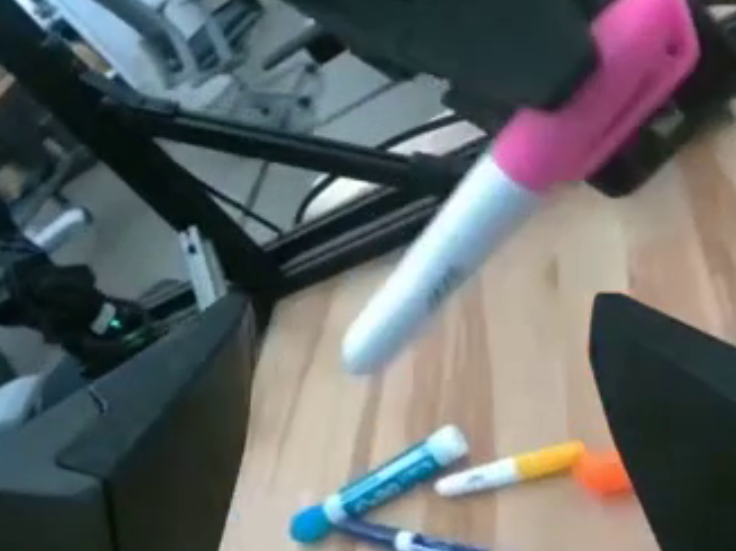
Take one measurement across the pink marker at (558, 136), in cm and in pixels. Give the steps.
Physical size ≈ 8.1 cm
Edge pixels: (345, 364), (685, 3)
Apparent size = √((685 − 345)² + (364 − 3)²) = 496 px
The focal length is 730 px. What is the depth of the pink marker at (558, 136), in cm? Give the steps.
Depth = focal length × physical size ÷ apparent size = 730 × 8.1 ÷ 496 = 11.9 cm
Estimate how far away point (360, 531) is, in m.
0.414
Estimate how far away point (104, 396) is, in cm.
7.3
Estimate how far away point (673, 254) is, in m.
0.424
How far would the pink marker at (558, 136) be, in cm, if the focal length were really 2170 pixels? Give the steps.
Depth = focal length × physical size ÷ apparent size = 2170 × 8.1 ÷ 496 = 35.4 cm
